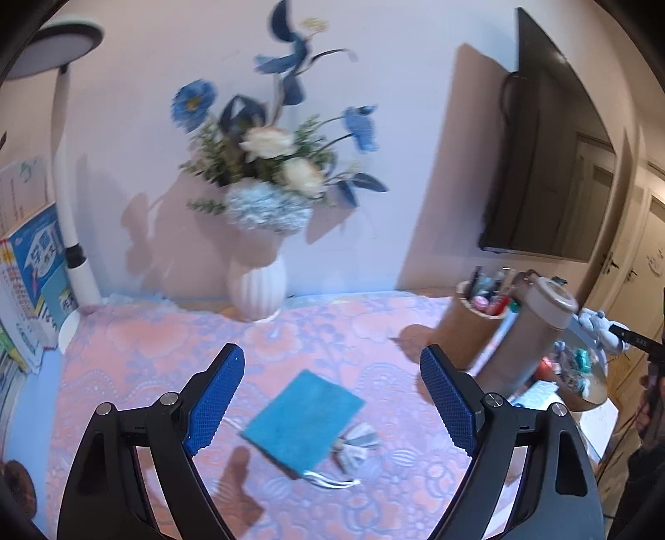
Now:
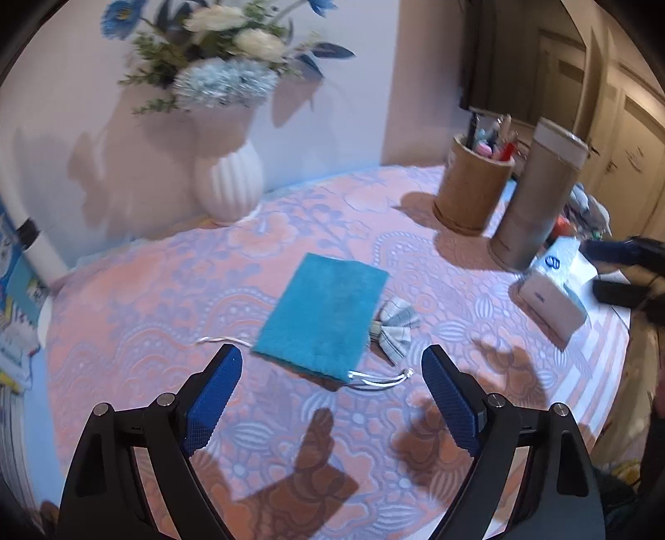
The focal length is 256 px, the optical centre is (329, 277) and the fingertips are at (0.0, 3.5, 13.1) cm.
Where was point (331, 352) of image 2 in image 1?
[297, 453]
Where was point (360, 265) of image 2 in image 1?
[343, 390]
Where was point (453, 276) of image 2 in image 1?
[422, 412]
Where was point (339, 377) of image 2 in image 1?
[298, 472]
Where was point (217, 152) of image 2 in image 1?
[251, 262]
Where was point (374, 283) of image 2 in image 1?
[348, 408]
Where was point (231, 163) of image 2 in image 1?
[260, 274]
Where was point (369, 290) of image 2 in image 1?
[341, 414]
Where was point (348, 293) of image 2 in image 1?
[325, 412]
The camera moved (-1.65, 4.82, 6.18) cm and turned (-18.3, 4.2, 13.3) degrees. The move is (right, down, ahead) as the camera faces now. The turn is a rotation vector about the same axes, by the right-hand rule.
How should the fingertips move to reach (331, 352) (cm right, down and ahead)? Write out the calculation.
In image 1: (297, 453)
Lens distortion: too large to triangulate
Depth: about 19.5 cm
Right of the camera: about 0.1 cm
Down from the camera: about 5.9 cm
From the fingertips = (right, down, depth) - fingertips = (0.1, 5.9, 19.5) - (0.0, 3.5, 13.1) = (0.1, 2.4, 6.4) cm
If I closed now, would that point be between the fingertips? no
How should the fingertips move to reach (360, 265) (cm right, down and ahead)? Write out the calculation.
In image 1: (343, 390)
Lens distortion: too large to triangulate
Depth: about 25.9 cm
Right of the camera = (x - centre x) * depth / focal length = (360 - 329) * 25.9 / 256 = 3.1 cm
Down from the camera = (y - centre y) * depth / focal length = (265 - 277) * 25.9 / 256 = -1.2 cm
From the fingertips = (right, down, depth) - fingertips = (3.1, -1.2, 25.9) - (0.0, 3.5, 13.1) = (3.1, -4.7, 12.8) cm
If I closed now, would that point be between the fingertips? no
